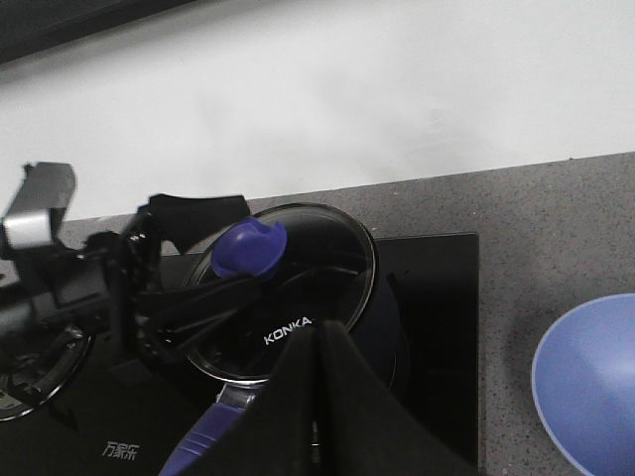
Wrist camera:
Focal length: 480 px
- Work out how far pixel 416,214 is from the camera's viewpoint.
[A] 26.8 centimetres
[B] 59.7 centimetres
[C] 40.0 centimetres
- B
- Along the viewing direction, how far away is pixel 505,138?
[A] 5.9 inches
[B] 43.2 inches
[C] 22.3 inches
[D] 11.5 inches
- C
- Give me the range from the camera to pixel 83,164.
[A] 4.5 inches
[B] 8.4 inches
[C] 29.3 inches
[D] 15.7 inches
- C
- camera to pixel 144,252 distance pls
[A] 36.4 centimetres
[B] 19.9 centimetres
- A
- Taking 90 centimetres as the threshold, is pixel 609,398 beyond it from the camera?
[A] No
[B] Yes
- A
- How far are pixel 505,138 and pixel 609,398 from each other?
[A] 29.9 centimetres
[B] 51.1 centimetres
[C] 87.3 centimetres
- A
